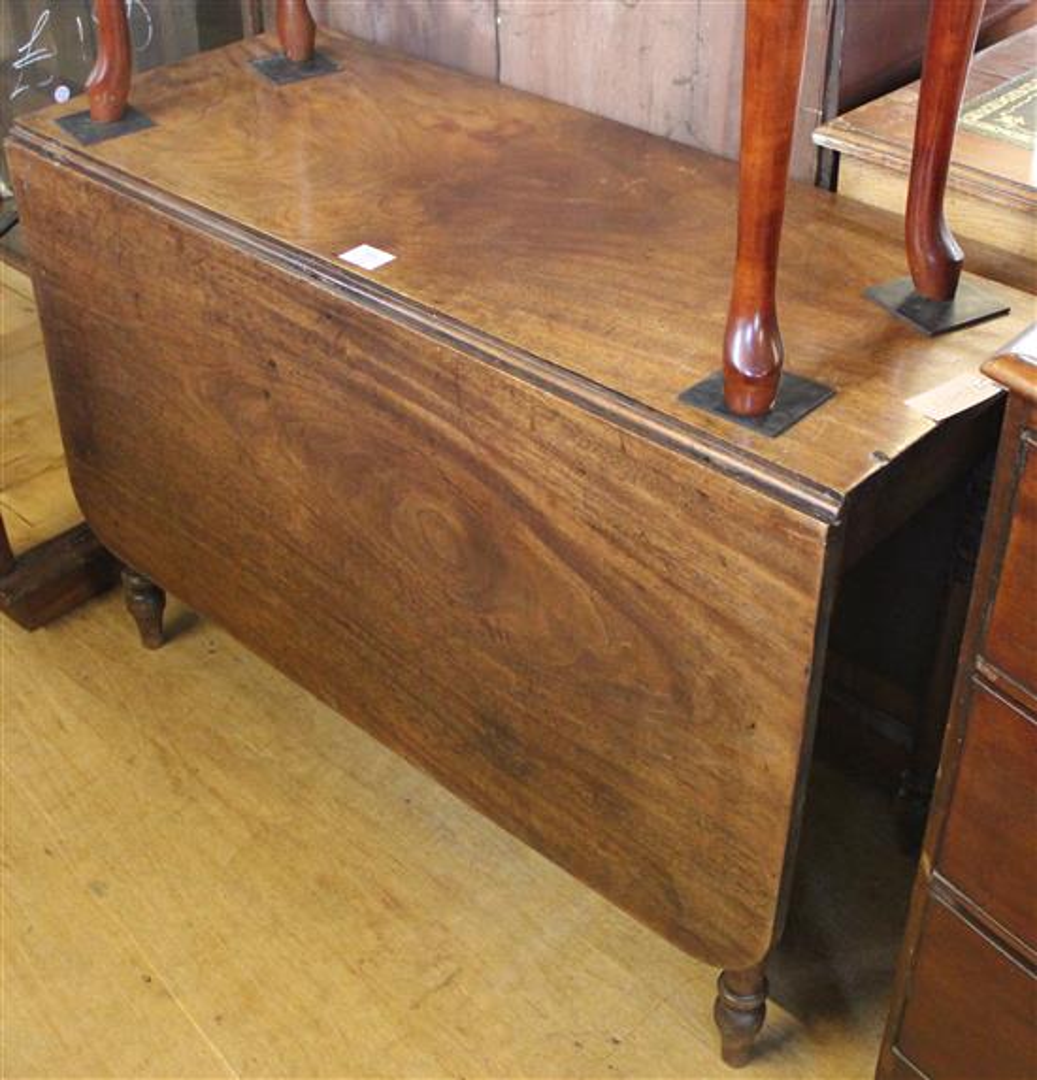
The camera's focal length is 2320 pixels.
Please tell me the depth of the table leg foot at pixel <740, 1013> as seen from the camera.
A: 1.66 metres
B: 2.51 metres
C: 1.10 metres
D: 3.78 metres
B
The surface at <996, 568> — depth?
A: 1.12 metres
B: 3.61 metres
C: 2.01 metres
D: 0.62 metres
C
Please report the distance between the lens and the surface at <549, 406>.
A: 3.27 metres
B: 1.03 metres
C: 2.22 metres
D: 1.51 metres
C
How far into the scene is the square black foot pad at pixel <777, 417>, counting from the camera?
A: 2.13 metres
B: 4.29 metres
A
Depth check: which is nearer the camera, the surface at <449, 262> or the surface at <530, 879>?
A: the surface at <449, 262>
B: the surface at <530, 879>
A
The dark wooden panel at pixel <445, 556> — depth?
A: 8.37 metres
B: 2.44 metres
C: 15.50 metres
D: 4.52 metres
B
